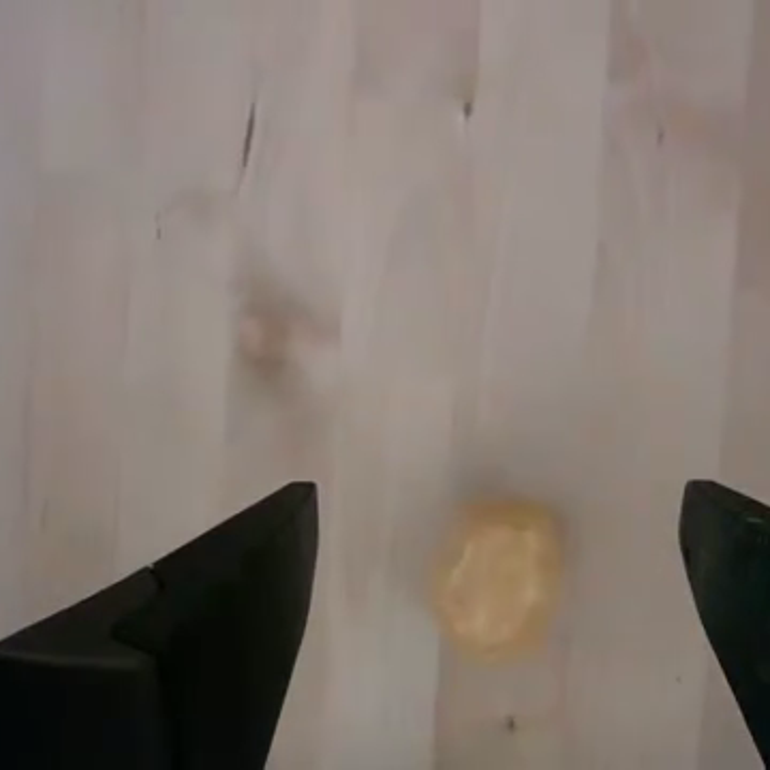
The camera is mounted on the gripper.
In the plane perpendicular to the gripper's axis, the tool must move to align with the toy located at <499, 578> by 1.6 centimeters to the right and 7.6 centimeters down.
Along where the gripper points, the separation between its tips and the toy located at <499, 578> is 9.2 centimeters.
